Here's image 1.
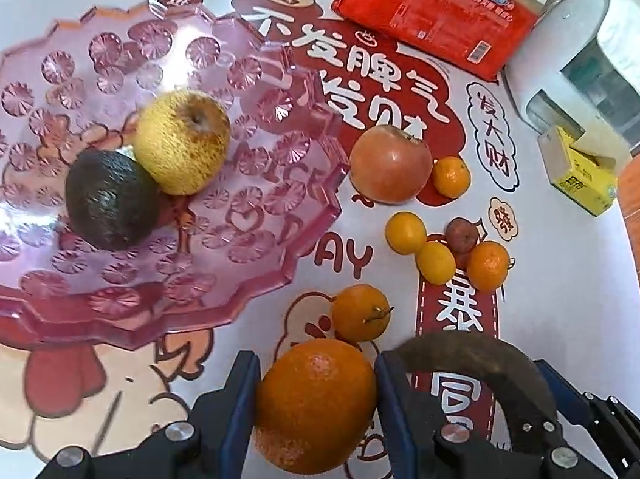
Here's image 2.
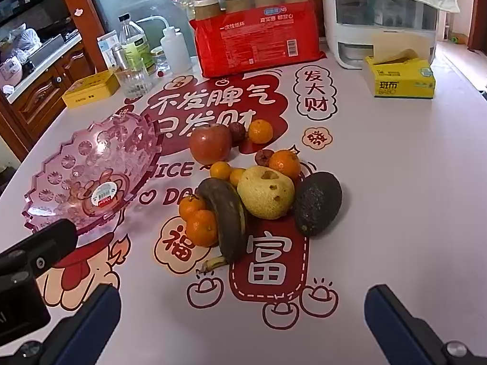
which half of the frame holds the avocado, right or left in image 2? Right.
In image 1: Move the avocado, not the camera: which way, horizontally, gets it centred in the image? Right.
